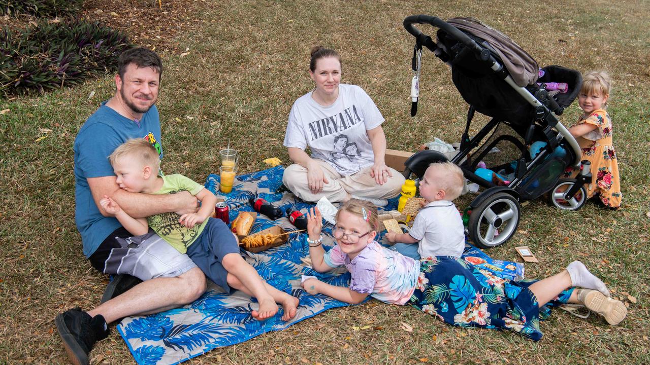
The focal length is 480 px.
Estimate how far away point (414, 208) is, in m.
4.328
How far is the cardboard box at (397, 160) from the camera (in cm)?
530.9
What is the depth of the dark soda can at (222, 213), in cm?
410.2
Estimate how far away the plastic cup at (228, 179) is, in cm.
480.1
